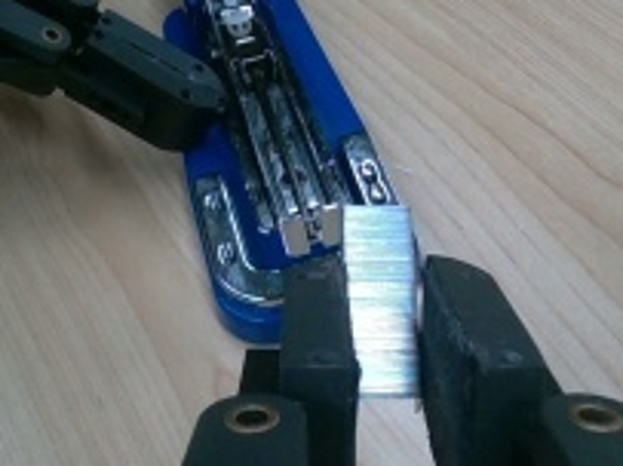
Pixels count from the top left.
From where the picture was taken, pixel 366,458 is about 0.159 m away.
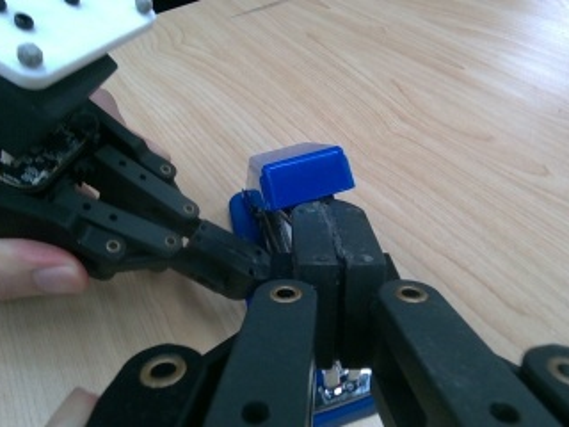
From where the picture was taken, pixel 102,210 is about 0.146 m away.
